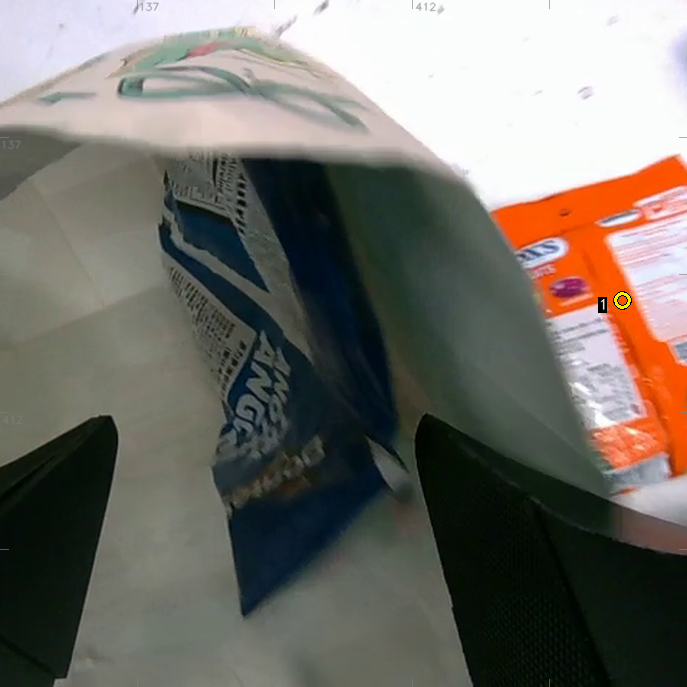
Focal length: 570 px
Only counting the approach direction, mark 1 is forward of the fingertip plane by 0.125 metres.
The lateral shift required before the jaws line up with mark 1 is 0.186 metres to the right.
